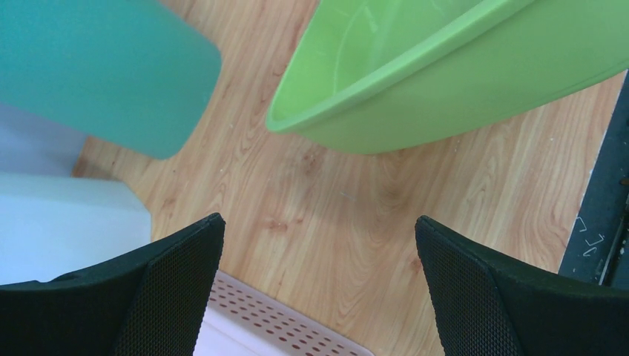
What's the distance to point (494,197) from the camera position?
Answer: 31.4 centimetres
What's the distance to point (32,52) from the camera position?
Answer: 28.7 centimetres
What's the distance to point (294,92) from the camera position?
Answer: 29.0 centimetres
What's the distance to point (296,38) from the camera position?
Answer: 43.8 centimetres
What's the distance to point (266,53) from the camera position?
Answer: 45.3 centimetres
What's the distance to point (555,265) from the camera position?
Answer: 28.5 centimetres
